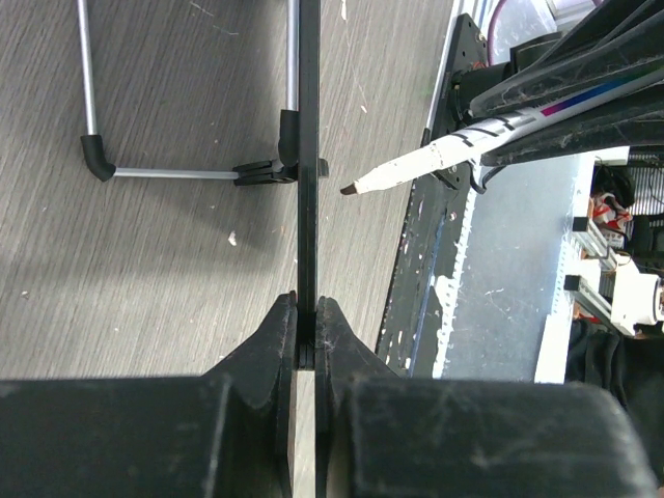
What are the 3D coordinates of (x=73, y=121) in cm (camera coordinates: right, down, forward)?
(-14.1, -6.9, 23.6)

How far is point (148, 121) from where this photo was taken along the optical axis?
10.47 inches

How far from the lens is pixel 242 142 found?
0.316 metres

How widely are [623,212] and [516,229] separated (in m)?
3.478

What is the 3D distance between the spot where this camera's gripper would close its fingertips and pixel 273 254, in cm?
19.6

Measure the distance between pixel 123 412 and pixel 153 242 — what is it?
25.8 centimetres

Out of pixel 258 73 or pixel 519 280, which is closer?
pixel 258 73

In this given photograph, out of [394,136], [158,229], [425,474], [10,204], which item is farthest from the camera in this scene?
[394,136]

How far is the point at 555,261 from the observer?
804mm

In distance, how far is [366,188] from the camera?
149mm

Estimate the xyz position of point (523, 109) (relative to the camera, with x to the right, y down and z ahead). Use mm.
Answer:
(62, -46, 149)

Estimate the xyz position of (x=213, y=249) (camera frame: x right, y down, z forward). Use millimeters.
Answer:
(-81, 0, 302)

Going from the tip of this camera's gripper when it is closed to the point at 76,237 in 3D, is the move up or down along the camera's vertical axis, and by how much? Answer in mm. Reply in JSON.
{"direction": "up", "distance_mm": 25}

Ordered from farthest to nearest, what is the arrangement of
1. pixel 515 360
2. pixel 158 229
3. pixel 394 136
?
pixel 515 360
pixel 394 136
pixel 158 229

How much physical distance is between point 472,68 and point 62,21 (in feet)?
1.446

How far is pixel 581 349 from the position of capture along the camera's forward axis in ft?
3.772

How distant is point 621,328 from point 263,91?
103.7 cm

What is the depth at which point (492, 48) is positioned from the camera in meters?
0.570

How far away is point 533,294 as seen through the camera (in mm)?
732

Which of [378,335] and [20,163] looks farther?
[378,335]

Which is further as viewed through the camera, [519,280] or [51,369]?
[519,280]

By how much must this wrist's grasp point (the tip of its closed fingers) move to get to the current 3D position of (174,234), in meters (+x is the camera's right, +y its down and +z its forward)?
(-0.091, -0.028, 0.132)

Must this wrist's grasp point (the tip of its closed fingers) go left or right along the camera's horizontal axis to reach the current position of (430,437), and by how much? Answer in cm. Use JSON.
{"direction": "right", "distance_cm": 1.6}

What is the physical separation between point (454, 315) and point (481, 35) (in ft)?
1.123

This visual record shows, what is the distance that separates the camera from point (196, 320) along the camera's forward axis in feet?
0.968

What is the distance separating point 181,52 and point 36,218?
13.5 cm

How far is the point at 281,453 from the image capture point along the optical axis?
0.061 metres
